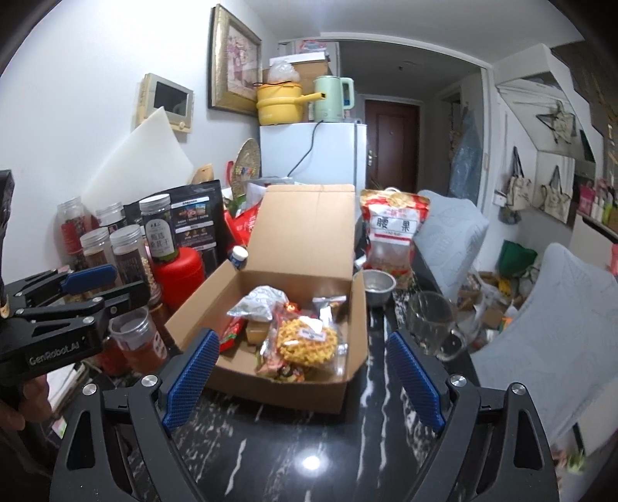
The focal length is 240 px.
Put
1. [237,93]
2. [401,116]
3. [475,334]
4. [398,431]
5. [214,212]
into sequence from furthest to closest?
[401,116] → [475,334] → [237,93] → [214,212] → [398,431]

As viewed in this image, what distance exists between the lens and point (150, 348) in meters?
0.31

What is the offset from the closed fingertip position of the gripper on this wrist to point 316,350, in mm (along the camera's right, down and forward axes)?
(17, 87, 194)

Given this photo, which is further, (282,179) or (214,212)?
(282,179)

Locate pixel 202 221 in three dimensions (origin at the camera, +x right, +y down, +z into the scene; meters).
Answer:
(-0.218, -0.090, 0.474)

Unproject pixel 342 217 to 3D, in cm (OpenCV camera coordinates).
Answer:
(8.5, -10.3, 51.7)

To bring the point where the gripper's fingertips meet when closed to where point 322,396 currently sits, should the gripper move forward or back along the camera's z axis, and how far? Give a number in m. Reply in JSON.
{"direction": "forward", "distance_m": 0.136}

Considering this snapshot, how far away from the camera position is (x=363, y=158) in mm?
1007

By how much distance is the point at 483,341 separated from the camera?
43.09 inches

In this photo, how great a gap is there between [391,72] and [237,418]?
10.450 ft

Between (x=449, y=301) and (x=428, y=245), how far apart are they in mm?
507

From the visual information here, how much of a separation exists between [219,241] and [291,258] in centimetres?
16.8

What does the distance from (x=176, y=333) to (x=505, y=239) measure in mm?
2380

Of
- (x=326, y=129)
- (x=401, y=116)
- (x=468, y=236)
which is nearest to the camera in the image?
(x=468, y=236)

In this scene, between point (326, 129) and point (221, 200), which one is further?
point (326, 129)

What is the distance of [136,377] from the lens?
0.31 metres

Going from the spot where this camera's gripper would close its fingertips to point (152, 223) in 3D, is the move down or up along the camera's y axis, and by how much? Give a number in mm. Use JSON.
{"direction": "up", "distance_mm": 105}

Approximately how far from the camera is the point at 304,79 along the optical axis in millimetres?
955

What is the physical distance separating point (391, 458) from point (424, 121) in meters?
4.02

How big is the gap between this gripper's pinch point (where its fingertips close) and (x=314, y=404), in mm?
212

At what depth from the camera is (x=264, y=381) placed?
260 millimetres

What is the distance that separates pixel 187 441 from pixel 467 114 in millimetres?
2699

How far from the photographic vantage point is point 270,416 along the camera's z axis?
0.29 meters

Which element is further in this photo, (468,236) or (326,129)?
(326,129)

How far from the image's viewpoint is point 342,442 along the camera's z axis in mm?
246

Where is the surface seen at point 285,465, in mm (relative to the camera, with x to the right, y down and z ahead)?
(-24, 253, 218)

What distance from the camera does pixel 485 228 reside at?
0.50 metres
